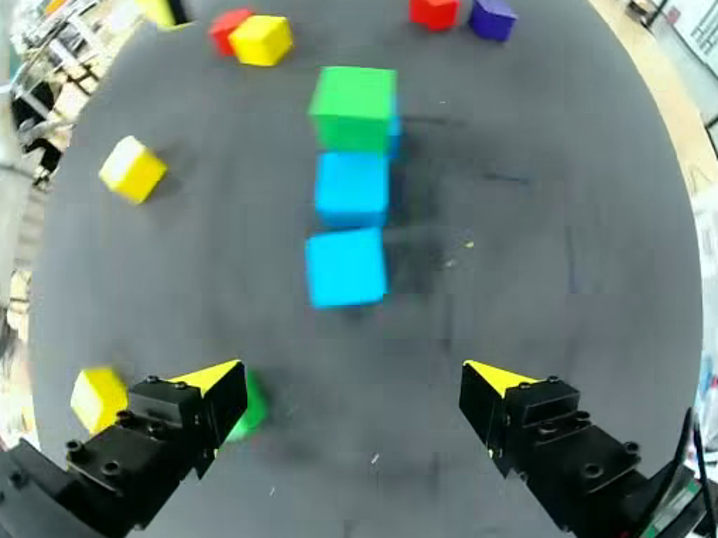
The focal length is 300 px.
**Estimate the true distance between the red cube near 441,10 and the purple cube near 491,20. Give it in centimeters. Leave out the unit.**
4.3

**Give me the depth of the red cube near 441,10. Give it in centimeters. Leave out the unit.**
17.0

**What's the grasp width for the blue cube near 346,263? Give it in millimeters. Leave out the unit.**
33

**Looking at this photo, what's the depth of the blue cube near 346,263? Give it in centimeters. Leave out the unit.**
12.6

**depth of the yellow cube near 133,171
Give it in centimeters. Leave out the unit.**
14.3

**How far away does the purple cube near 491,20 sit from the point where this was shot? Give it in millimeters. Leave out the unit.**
170

